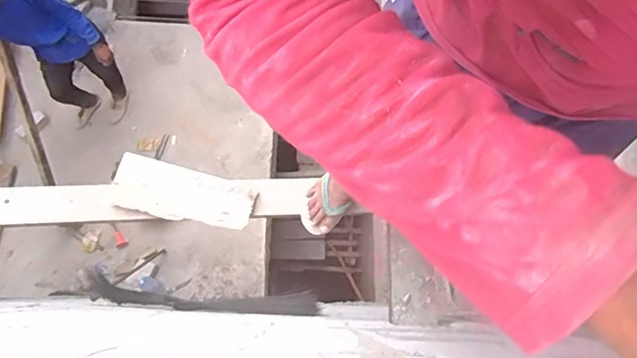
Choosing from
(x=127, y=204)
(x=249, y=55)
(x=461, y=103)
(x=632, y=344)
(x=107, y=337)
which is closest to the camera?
(x=632, y=344)

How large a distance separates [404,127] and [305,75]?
0.172 ft

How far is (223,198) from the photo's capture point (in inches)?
48.76

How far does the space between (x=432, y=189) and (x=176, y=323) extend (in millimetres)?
1376

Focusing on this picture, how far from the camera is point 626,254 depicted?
0.171 m

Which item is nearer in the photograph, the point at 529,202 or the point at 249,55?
the point at 529,202

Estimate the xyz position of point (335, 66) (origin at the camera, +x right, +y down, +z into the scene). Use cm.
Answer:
(0.8, -5.2, 22.4)

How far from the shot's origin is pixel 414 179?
21.2 centimetres

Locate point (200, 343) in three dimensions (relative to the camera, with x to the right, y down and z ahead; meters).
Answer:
(-0.336, 0.467, 1.396)

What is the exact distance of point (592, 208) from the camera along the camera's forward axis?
0.592ft

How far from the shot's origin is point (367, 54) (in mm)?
223

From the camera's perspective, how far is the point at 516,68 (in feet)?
1.441

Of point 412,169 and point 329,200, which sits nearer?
point 412,169

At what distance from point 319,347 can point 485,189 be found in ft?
4.039

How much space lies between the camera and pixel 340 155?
0.236 metres

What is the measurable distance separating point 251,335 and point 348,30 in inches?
50.75

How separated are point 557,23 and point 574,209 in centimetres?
21.7

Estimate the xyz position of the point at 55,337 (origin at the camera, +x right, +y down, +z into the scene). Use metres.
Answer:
(-0.734, 0.443, 1.372)

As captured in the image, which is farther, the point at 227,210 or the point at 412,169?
the point at 227,210

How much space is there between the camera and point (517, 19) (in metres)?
0.364

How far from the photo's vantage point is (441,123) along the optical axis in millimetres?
209

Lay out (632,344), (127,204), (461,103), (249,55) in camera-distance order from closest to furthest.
(632,344) → (461,103) → (249,55) → (127,204)

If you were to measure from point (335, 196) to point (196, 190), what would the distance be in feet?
1.157
